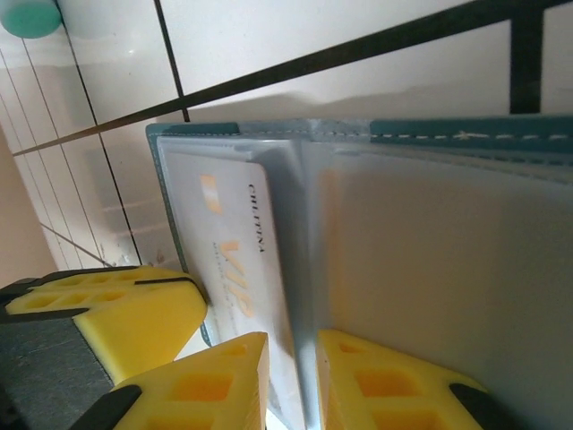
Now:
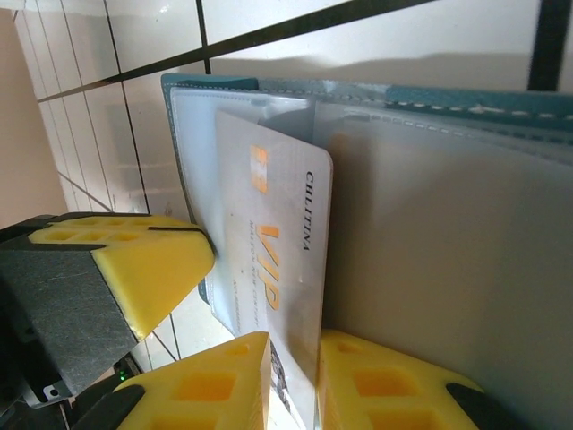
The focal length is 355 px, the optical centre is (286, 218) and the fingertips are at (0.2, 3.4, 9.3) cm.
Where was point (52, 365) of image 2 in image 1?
out of view
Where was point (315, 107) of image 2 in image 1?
[301, 147]
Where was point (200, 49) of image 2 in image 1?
[177, 100]
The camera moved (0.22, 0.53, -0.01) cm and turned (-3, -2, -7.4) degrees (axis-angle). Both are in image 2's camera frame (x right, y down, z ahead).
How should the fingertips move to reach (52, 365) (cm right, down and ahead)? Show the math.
Match in image 1: out of view, so can't triangulate
Depth by eye ≈ 12.8 cm
Right of the camera ≈ -8.6 cm
Down from the camera ≈ 5.3 cm
Offset = (right, down, depth) - fingertips = (-8.6, 5.3, 12.8) - (0.2, 3.4, 9.3) = (-8.8, 1.9, 3.5) cm
If I closed now, would that point be between the fingertips? no
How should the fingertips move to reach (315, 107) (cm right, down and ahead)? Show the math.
Match in image 1: (301, 147)
Lens distortion: small
Corrected for the turn = (301, 147) rotated by (3, 2, 7.4) degrees = (324, 131)
Disparity in y = 131 - 107 = 24 px
Pixels from centre = 131 - 218 = -87 px
Depth = (focal length × move down - pixels from centre × move ahead) / disparity = (355 × 0.53 - (-87) × (-0.01)) / 24 = (188.15 - 0.87) / 24 = 187.28 / 24 = 7.8 cm
Right of the camera = (x - centre x) × depth / focal length = (315 - 286) × 7.8 / 355 = 0.6 cm
Down from the camera = (y - centre y) × depth / focal length = (107 - 218) × 7.8 / 355 = -2.4 cm
Offset = (right, down, depth) - fingertips = (0.6, -2.4, 7.8) - (0.2, 3.4, 9.3) = (0.4, -5.8, -1.5) cm
If I closed now, would that point be between the fingertips? no
